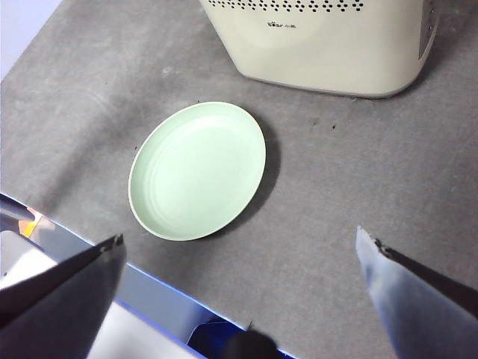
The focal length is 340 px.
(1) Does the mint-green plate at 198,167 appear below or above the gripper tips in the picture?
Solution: above
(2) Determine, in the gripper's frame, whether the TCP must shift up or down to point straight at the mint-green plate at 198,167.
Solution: down
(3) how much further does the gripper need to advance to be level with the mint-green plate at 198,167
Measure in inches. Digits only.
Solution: 12.4
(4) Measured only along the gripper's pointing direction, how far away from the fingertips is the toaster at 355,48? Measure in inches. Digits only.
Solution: 9.4
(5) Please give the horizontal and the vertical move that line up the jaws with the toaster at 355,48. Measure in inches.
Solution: right 4.3, up 2.8
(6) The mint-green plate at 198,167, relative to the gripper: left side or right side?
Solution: left
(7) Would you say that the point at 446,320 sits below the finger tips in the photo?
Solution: yes
